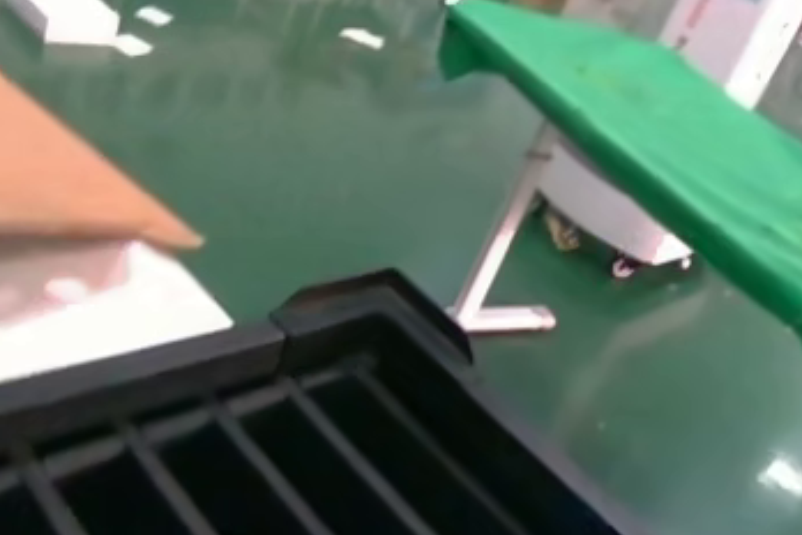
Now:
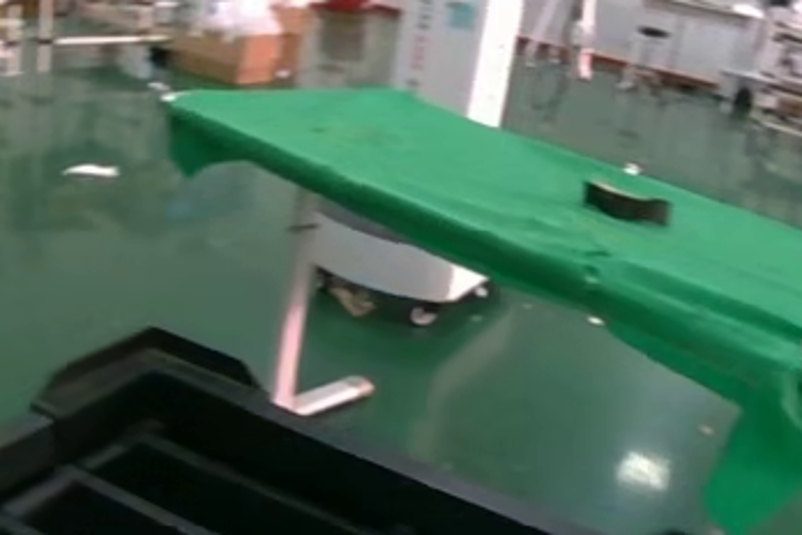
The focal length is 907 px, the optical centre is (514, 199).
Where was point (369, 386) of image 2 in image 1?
[552, 320]
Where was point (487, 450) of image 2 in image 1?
[645, 421]
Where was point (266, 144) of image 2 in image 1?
[528, 70]
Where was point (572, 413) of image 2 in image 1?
[739, 414]
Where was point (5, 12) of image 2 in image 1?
out of view
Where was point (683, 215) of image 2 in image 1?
out of view
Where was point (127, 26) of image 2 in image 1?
out of view
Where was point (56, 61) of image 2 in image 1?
out of view
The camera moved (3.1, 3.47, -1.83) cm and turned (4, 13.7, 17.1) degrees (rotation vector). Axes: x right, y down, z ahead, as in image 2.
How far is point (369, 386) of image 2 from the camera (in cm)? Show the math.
In image 1: (552, 320)
Lens distortion: small
Corrected for the turn = (552, 320) rotated by (-4, -13.7, -17.1) degrees = (380, 402)
Disparity in y = 402 - 386 = 16 px
Pixels from centre = 402 - 199 = 203 px
Depth = (focal length * move down - pixels from centre * move ahead) / disparity = (907 * 3.47 - 203 * (-1.83)) / 16 = (3147.29 - (-371.49)) / 16 = 3518.78 / 16 = 219.9 cm
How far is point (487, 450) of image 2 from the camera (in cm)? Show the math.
In image 1: (645, 421)
Lens distortion: small
Corrected for the turn = (645, 421) rotated by (-4, -13.7, -17.1) degrees = (500, 468)
Disparity in y = 468 - 450 = 18 px
Pixels from centre = 468 - 199 = 269 px
Depth = (focal length * move down - pixels from centre * move ahead) / disparity = (907 * 3.47 - 269 * (-1.83)) / 18 = (3147.29 - (-492.27)) / 18 = 3639.56 / 18 = 202.2 cm
